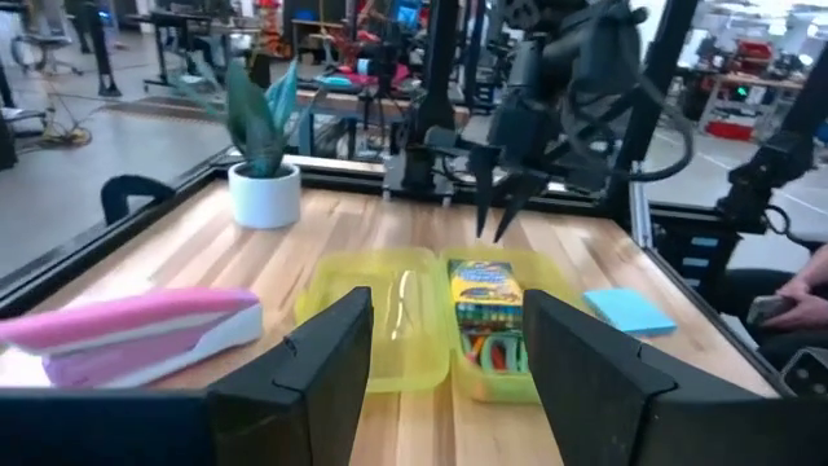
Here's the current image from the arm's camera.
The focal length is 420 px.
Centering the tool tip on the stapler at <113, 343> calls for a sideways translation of 23.1 centimeters to the left.
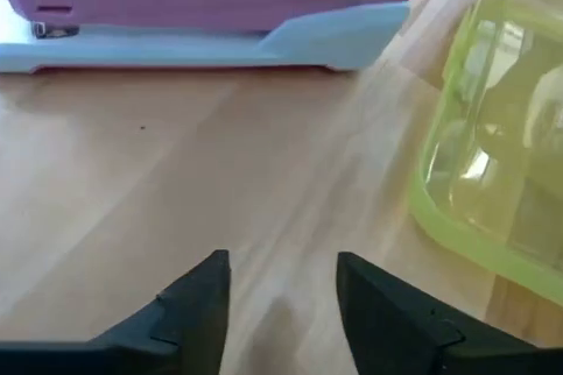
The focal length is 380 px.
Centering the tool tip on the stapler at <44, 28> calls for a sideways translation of 8.4 centimeters to the left.
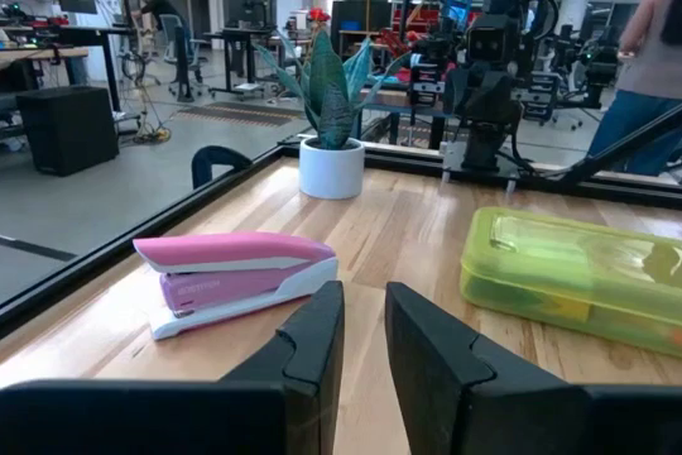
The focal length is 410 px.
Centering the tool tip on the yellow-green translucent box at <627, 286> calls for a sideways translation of 22.2 centimeters to the right.
